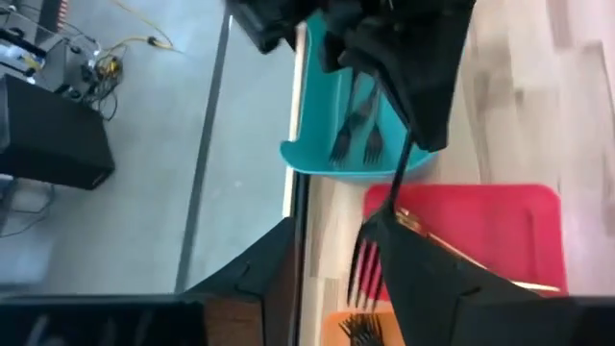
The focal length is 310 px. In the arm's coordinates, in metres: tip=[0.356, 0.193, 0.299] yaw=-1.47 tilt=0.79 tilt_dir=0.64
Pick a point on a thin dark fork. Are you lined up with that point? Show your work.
Thin dark fork: pixel (340, 149)
Spot straight below the gripper: (439, 262)
Error right in the picture ≈ -0.115 m
Error up in the picture ≈ 0.161 m
Picture right, in the arm's axes = (cos(yaw), sin(yaw)) = (cos(-1.47), sin(-1.47)) = (0.101, -0.995)
Picture up, in the arm's axes = (-sin(yaw), cos(yaw)) = (0.995, 0.101)
Move = error right * picture right + error up * picture up = -0.115 * (0.101, -0.995) + 0.161 * (0.995, 0.101) = (0.149, 0.131) m
Target = tip + move = (0.356, 0.193) + (0.149, 0.131) = (0.505, 0.324) m
Distance to move = sqrt(0.149^2 + 0.131^2) = 0.198 m
Lined up (within 0.02 m)? 0.198 >= 0.02, so no
